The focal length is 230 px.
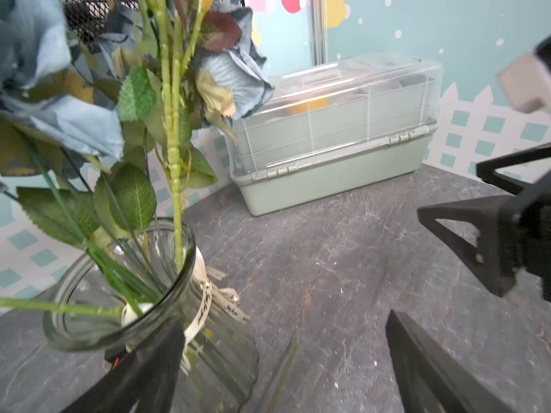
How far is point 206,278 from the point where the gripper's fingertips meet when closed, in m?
0.143

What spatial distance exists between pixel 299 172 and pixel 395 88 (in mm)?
220

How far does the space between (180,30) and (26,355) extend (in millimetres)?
518

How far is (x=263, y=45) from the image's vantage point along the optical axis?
0.589 metres

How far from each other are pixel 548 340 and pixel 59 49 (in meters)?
0.497

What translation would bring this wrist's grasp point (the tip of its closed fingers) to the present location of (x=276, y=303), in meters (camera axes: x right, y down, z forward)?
(-0.002, 0.092, 0.265)

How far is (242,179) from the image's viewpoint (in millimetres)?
424

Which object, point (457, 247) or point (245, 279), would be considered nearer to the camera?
point (457, 247)

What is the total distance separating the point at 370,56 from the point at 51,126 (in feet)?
1.811

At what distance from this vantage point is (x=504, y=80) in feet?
0.470

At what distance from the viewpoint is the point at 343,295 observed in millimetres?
350

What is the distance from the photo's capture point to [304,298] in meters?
0.359

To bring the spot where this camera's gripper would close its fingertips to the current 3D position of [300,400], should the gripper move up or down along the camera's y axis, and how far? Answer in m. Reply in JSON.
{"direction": "down", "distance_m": 0.163}

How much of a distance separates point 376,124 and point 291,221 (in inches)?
9.50

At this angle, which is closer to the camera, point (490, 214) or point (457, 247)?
point (490, 214)

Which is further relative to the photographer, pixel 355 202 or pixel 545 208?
pixel 355 202

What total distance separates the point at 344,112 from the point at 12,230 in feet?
2.094

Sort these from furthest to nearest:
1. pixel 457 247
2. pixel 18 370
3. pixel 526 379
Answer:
pixel 18 370, pixel 526 379, pixel 457 247

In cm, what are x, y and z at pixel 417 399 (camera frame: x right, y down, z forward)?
(4.4, 5.6, 7.1)

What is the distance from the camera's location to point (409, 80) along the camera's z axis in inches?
15.69

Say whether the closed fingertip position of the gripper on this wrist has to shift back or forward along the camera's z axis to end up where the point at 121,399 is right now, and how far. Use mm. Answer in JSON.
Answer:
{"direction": "back", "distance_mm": 32}

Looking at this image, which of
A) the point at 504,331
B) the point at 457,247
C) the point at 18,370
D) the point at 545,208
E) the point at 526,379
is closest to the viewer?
the point at 545,208

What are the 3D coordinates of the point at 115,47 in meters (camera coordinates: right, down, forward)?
(-0.132, -0.123, 0.193)

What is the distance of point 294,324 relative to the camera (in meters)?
0.334

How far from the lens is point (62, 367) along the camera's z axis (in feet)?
1.159

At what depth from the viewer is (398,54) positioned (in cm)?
46.4

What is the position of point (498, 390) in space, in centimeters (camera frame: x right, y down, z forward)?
(23.9, 18.5, 24.2)
